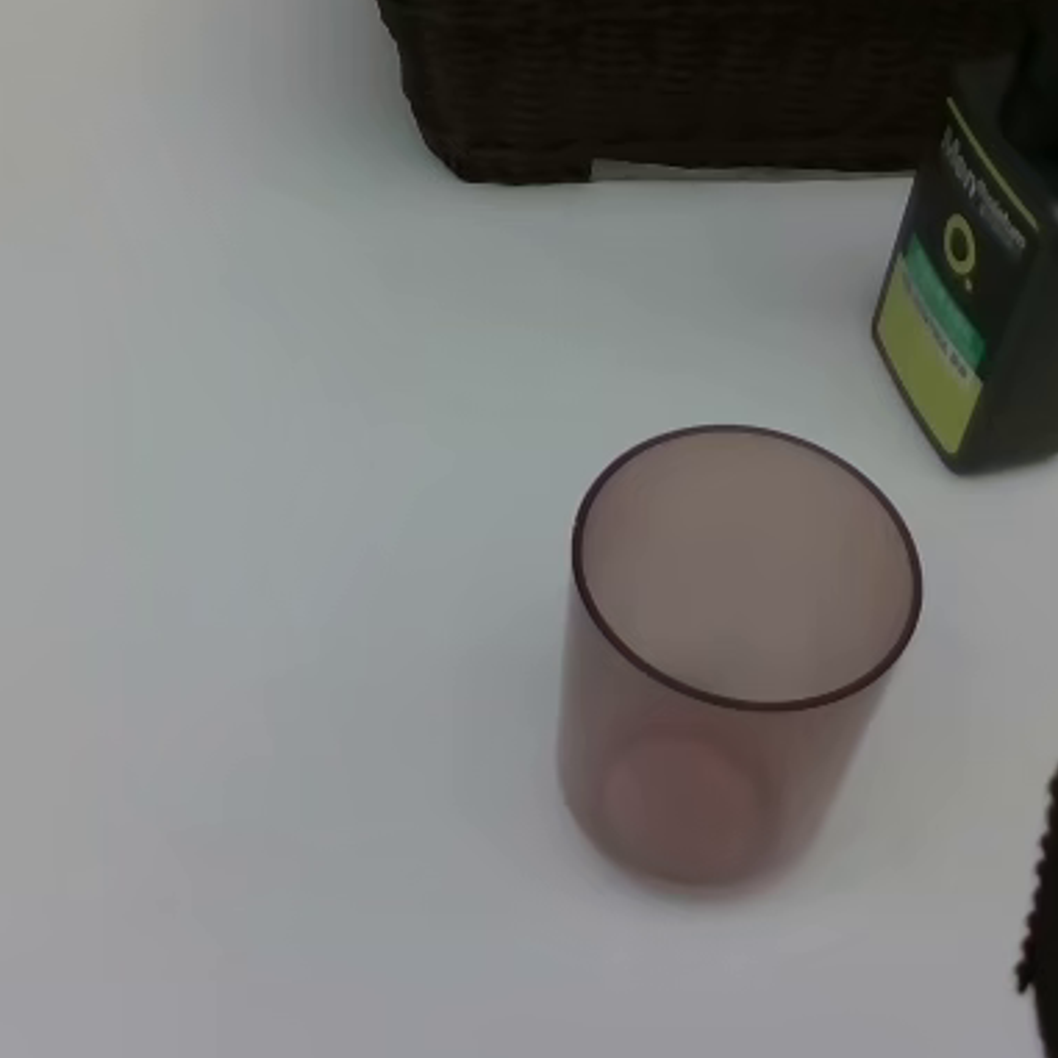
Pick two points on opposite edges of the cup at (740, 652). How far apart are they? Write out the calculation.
Physical size ≈ 10.0 cm
Opposite edges: (724, 884), (756, 429)
Size in pixels = √((756 - 724)² + (884 - 429)²) = 456 px
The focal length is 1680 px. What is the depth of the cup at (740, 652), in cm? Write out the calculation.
Depth = focal length × physical size / size in pixels = 1680 × 10.0 / 456 = 36.8 cm
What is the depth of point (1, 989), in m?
0.361
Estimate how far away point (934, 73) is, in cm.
50.1
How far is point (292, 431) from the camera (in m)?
0.467
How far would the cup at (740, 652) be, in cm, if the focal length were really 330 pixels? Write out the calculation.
Depth = focal length × physical size / size in pixels = 330 × 10.0 / 456 = 7.2 cm
